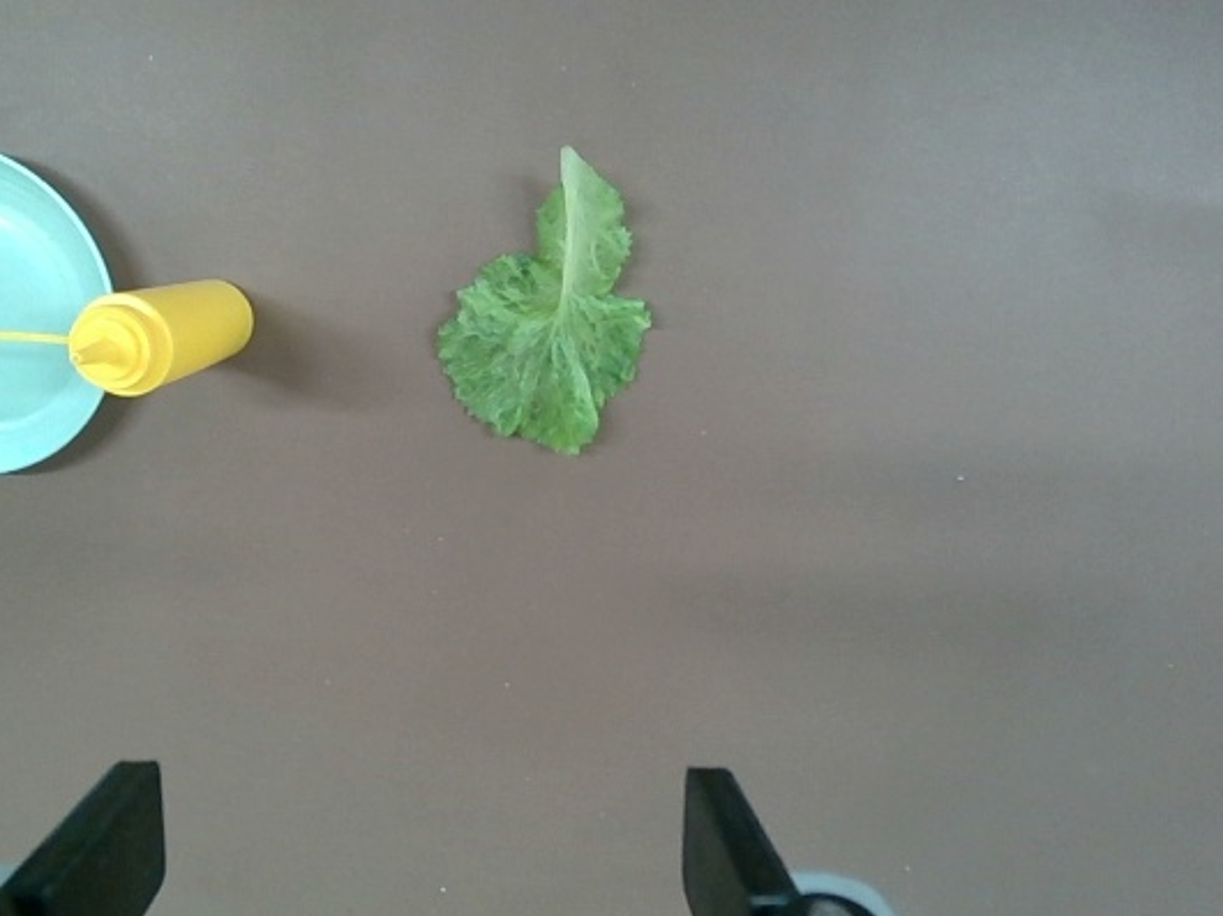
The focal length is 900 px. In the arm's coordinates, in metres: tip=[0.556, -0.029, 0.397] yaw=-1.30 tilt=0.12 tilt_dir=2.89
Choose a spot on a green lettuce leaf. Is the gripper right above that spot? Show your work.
Green lettuce leaf: at (543, 344)
Going straight down, the gripper lands at: (503, 424)
Error right in the picture: about 0.024 m
Error up in the picture: about 0.049 m
Picture right, in the arm's axes = (cos(yaw), sin(yaw)) = (cos(-1.30), sin(-1.30)) = (0.267, -0.964)
Picture up, in the arm's axes = (-sin(yaw), cos(yaw)) = (0.964, 0.267)
Move = error right * picture right + error up * picture up = 0.024 * (0.267, -0.964) + 0.049 * (0.964, 0.267) = (0.054, -0.010) m
Goal = tip + move = (0.556, -0.029) + (0.054, -0.010) = (0.610, -0.039) m
Distance to move = sqrt(0.054^2 + (-0.010)^2) = 0.055 m
Lined up (within 0.02 m)? 0.055 >= 0.02, so no
